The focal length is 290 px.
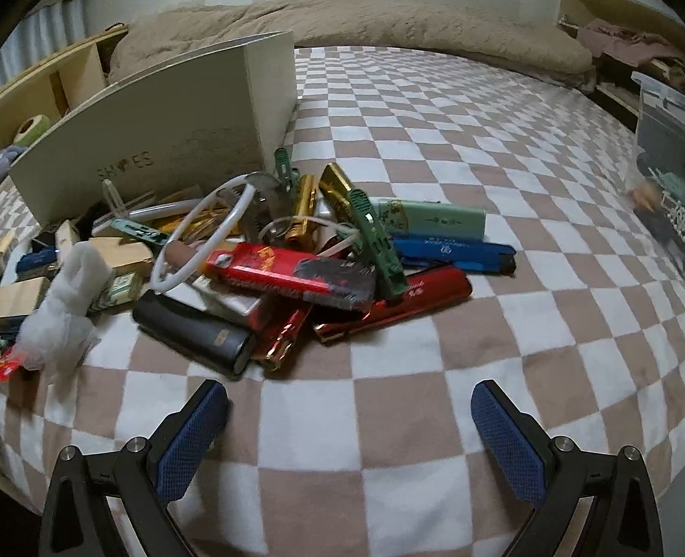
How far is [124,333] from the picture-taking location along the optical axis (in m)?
0.127

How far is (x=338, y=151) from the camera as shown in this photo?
0.790 ft

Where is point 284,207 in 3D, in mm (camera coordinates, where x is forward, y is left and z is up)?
(136, 28, 34)

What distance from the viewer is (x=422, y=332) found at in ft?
0.411

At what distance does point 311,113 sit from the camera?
0.314 m

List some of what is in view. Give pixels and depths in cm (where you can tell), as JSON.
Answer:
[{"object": "beige duvet", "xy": [395, 20]}, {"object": "black cylinder", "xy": [194, 330], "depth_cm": 11.8}, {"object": "white ring", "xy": [199, 235]}, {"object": "red packet", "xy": [292, 277], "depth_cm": 11.7}, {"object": "clear plastic bin", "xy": [679, 132]}, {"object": "green clip", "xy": [376, 244], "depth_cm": 12.5}]

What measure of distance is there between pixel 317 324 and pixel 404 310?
40mm

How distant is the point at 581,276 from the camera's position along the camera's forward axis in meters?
0.146

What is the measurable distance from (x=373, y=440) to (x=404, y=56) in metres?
0.887

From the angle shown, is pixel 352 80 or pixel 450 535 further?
pixel 352 80

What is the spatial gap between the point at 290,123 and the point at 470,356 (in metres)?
0.301

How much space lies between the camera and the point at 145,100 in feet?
0.440

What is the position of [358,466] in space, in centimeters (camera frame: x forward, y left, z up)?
(8.9, -0.5, -6.8)

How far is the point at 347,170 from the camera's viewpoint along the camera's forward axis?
0.724 feet

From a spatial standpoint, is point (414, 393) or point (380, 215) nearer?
point (414, 393)

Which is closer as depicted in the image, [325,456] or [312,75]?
[325,456]

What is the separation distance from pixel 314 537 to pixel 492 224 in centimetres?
20.6

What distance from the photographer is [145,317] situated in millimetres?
125
